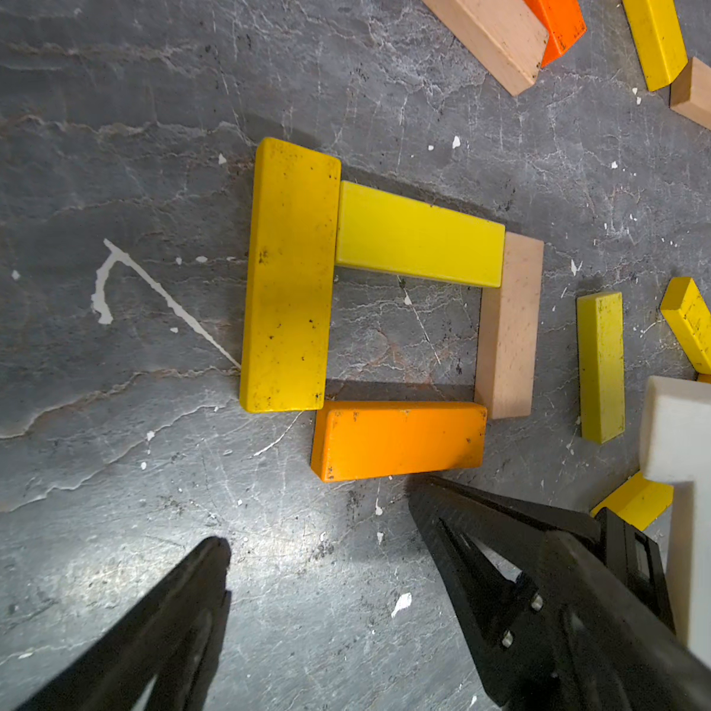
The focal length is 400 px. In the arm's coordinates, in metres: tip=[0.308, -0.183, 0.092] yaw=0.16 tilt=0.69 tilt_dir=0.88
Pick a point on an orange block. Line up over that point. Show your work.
Orange block: pixel (374, 440)
Where the gripper would land: (285, 467)
Gap right in the picture ≈ 0.034 m
Gap up in the picture ≈ 0.009 m
Picture right, in the arm's axes = (cos(yaw), sin(yaw)) = (cos(0.16), sin(0.16)) = (0.987, 0.159)
Picture up, in the arm's axes = (-sin(yaw), cos(yaw)) = (-0.159, 0.987)
Move = gap right × picture right + gap up × picture up = 0.034 × (0.987, 0.159) + 0.009 × (-0.159, 0.987) = (0.032, 0.014) m
Goal = tip + move = (0.308, -0.183) + (0.032, 0.014) = (0.340, -0.169) m
Length of the move = √(0.032² + 0.014²) = 0.035 m
Already lined up (within 0.02 m)? 0.035 ≥ 0.02, so no
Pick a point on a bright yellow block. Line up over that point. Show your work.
Bright yellow block: pixel (599, 307)
Where the gripper would land: (285, 467)
Gap right in the picture ≈ 0.191 m
Gap up in the picture ≈ 0.063 m
Picture right, in the arm's axes = (cos(yaw), sin(yaw)) = (cos(0.16), sin(0.16)) = (0.987, 0.159)
Picture up, in the arm's axes = (-sin(yaw), cos(yaw)) = (-0.159, 0.987)
Move = gap right × picture right + gap up × picture up = 0.191 × (0.987, 0.159) + 0.063 × (-0.159, 0.987) = (0.178, 0.093) m
Goal = tip + move = (0.308, -0.183) + (0.178, 0.093) = (0.486, -0.090) m
Length of the move = √(0.178² + 0.093²) = 0.201 m
Already lined up (within 0.02 m)? 0.201 ≥ 0.02, so no
